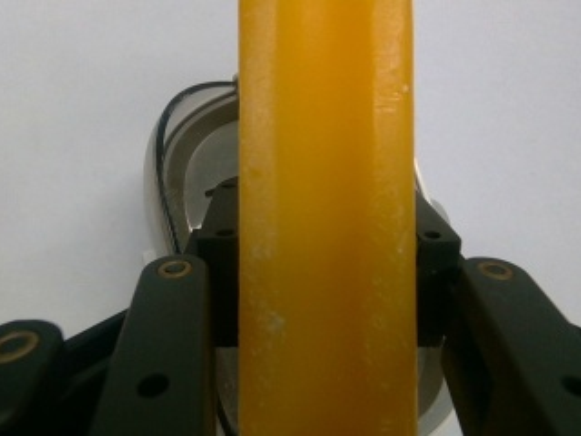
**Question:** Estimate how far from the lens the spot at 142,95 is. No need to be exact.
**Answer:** Around 168 millimeters.

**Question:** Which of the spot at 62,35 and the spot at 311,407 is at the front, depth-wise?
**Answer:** The spot at 311,407 is nearer the lens.

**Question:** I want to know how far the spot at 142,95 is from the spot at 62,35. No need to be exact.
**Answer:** Straight line: 42 millimeters.

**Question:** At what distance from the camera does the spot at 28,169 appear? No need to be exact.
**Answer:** Looks like 156 millimeters.

